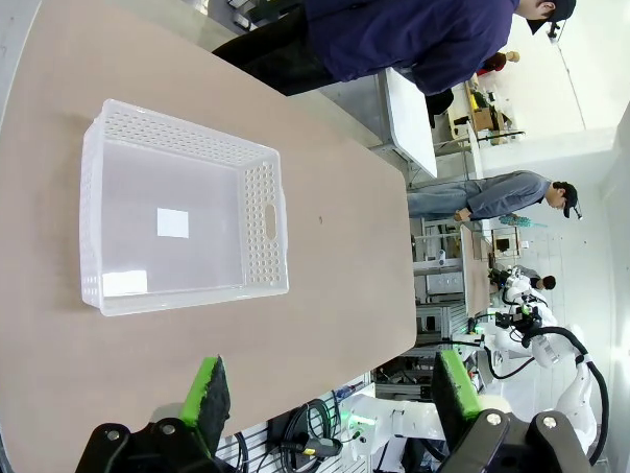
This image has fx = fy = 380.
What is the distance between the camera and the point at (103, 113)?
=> 31.9 cm
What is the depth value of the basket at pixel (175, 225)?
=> 47.2 cm
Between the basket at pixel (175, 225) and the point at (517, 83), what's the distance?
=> 418.0 cm
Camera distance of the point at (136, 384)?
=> 38.6 cm
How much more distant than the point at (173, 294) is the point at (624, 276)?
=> 230.4 cm
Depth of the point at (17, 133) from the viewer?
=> 29.7 cm
